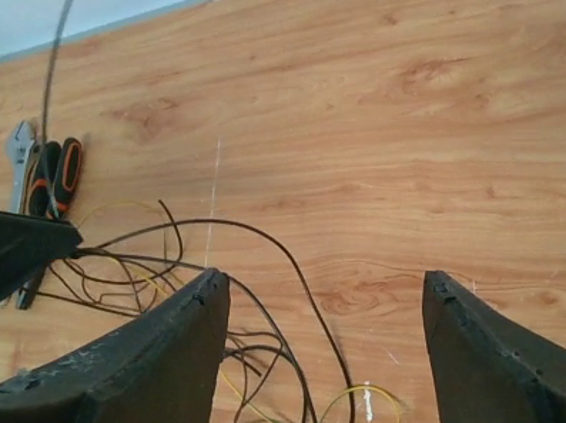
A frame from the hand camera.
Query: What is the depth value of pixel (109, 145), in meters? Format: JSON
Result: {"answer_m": 0.646}
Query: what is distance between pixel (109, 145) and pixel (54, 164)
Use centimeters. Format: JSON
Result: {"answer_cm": 7.9}
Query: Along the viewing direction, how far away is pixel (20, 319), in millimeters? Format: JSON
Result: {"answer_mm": 617}
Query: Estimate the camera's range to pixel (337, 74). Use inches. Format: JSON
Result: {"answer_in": 19.5}
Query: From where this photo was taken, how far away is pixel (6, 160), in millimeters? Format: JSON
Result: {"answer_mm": 762}
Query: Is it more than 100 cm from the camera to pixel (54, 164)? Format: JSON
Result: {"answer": false}
